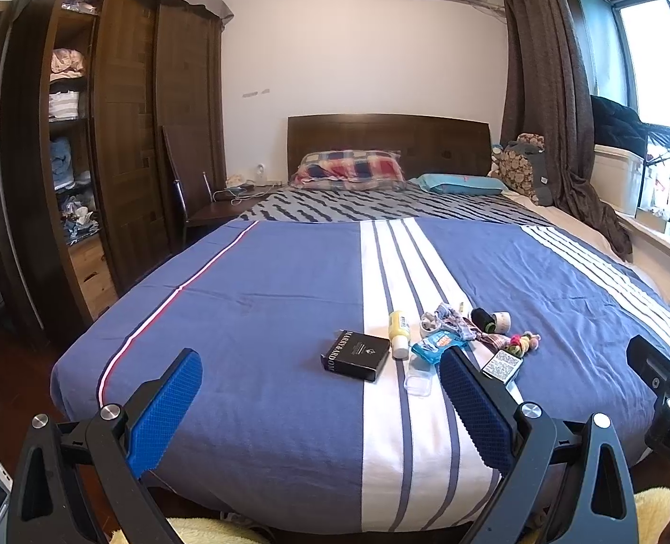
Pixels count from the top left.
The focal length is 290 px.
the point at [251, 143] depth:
2.03 m.
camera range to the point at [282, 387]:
0.34 m.
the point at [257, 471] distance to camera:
0.26 m.
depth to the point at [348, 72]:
1.75 m.
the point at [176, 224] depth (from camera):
1.56 m.
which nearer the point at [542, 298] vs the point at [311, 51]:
The point at [542, 298].
